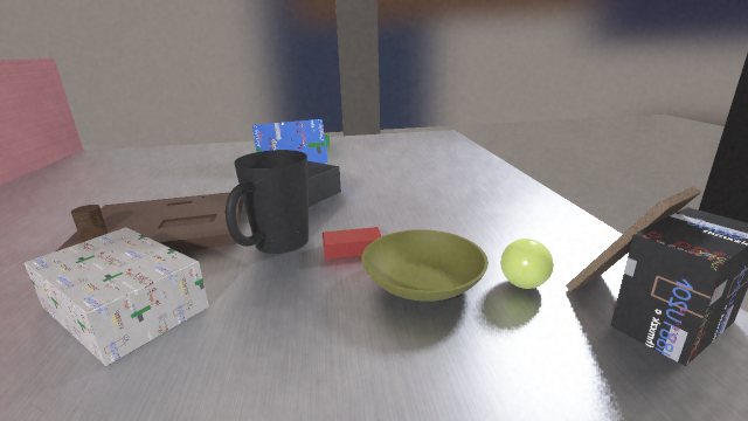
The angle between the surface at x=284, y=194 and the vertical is 4 deg.
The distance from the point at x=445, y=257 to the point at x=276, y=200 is 19 centimeters.
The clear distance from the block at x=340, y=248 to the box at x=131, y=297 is 12 centimeters.
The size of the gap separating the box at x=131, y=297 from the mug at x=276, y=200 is 5 centimeters.
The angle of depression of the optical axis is 23 deg.
